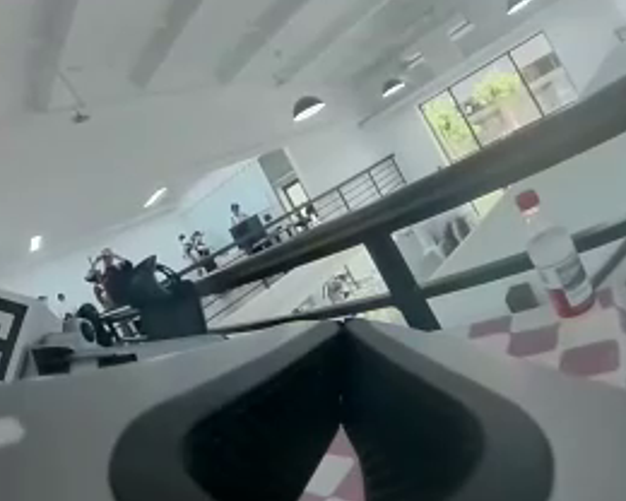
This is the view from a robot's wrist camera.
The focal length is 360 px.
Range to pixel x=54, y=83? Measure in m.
3.51 m.
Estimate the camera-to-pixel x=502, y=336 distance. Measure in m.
0.60 m.
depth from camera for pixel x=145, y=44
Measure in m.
3.77 m.
